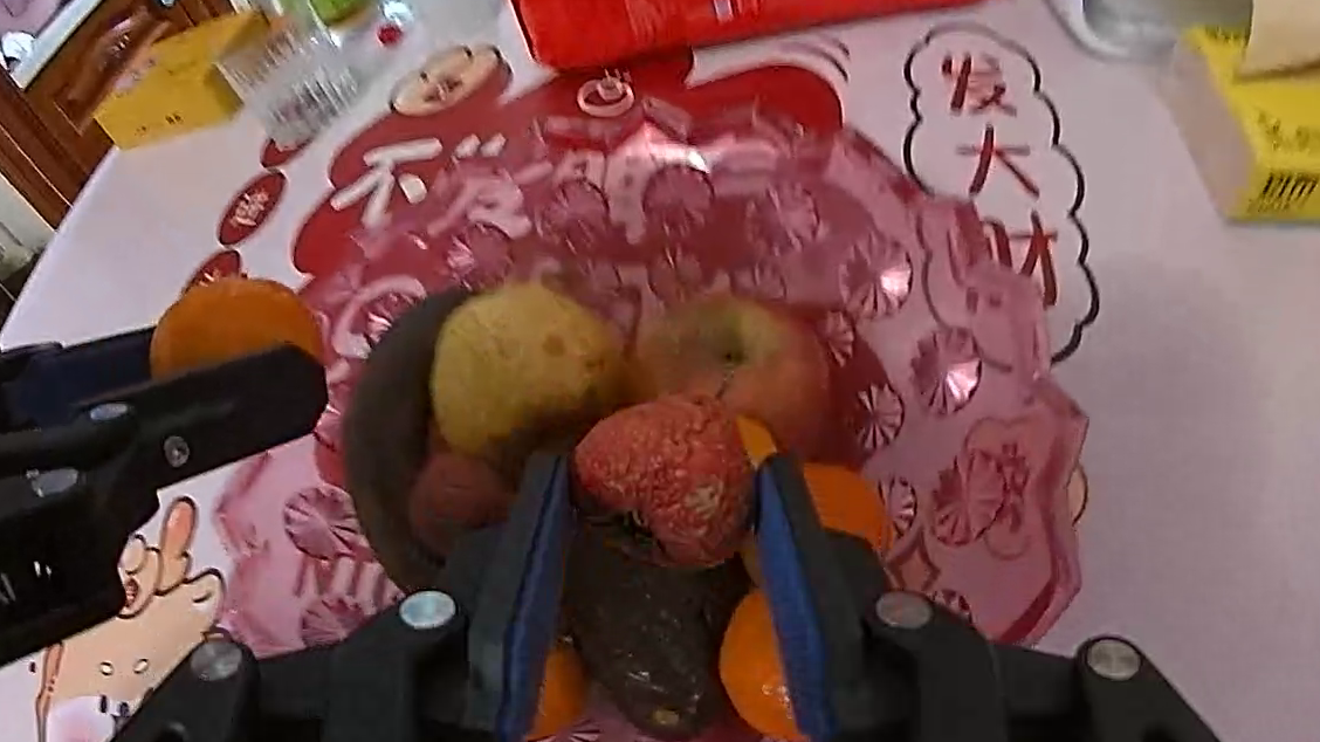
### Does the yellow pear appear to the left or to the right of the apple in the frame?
left

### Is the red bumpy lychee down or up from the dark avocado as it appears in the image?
up

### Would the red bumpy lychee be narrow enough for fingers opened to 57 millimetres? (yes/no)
Yes

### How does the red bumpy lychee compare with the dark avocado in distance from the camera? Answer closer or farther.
closer

